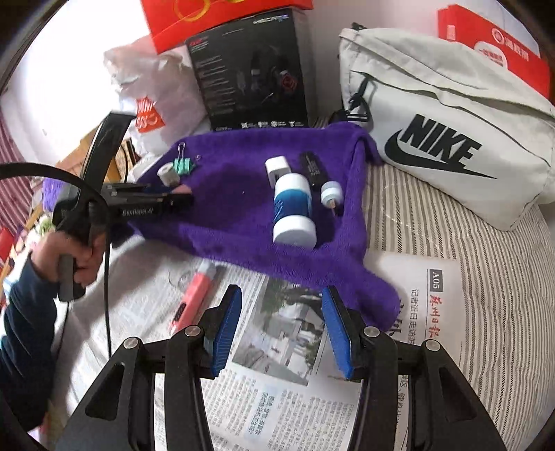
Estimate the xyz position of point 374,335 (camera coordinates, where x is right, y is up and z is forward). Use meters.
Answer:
(0.036, -0.039, 0.072)

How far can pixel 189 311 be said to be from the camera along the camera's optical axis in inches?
6.35

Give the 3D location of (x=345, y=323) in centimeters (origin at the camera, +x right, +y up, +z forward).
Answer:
(2.7, -3.7, 8.2)

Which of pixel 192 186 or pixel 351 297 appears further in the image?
pixel 192 186

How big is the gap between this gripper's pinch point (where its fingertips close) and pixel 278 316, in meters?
0.04

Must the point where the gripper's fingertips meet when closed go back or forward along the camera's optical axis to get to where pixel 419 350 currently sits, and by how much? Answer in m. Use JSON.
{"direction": "back", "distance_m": 0.065}

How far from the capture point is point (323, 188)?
0.21 meters

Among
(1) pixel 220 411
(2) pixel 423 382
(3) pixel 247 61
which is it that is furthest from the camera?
(3) pixel 247 61

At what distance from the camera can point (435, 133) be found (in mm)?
164

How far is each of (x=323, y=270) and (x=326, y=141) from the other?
0.20 meters

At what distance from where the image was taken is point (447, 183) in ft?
0.62

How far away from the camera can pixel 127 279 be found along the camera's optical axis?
208mm

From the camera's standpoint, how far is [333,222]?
0.665 ft

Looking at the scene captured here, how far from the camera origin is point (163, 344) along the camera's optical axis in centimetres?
7.2

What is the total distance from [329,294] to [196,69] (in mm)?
435

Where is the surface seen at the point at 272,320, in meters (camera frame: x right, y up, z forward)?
(-0.008, -0.067, 0.159)

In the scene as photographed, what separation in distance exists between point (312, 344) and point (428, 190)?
0.23 metres

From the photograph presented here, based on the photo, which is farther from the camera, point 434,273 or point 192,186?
point 192,186

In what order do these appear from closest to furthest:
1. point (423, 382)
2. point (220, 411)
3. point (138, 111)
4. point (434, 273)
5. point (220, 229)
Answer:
point (423, 382) → point (220, 411) → point (434, 273) → point (220, 229) → point (138, 111)

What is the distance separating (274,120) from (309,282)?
313 mm

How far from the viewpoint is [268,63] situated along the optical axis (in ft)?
0.86

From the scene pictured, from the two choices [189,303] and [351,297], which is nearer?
[351,297]

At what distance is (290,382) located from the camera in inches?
4.92

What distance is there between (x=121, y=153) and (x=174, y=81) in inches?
22.12

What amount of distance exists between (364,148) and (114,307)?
0.36m

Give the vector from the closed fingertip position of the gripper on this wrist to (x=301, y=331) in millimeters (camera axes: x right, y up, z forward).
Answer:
(14, -35, 21)

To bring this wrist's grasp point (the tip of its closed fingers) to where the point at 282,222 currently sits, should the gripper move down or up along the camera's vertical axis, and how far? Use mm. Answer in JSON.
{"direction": "up", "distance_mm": 48}
